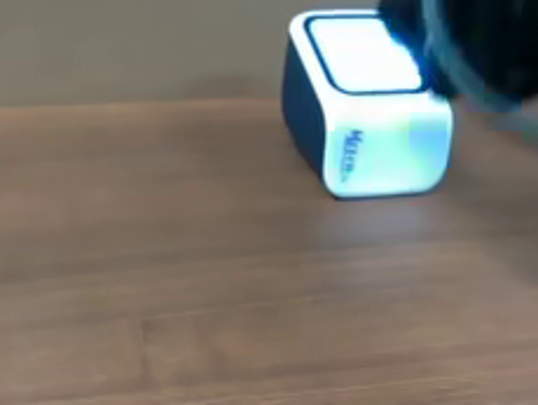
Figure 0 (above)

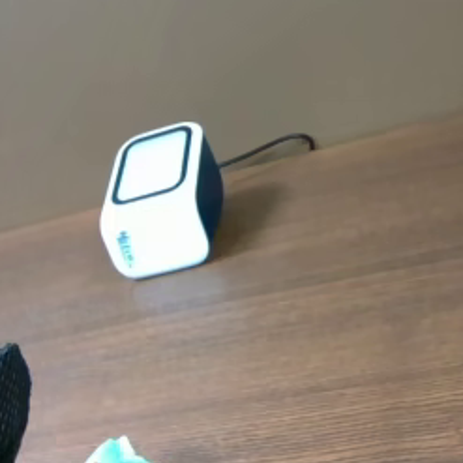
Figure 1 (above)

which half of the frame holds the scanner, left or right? Left.
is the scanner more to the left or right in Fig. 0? Right.
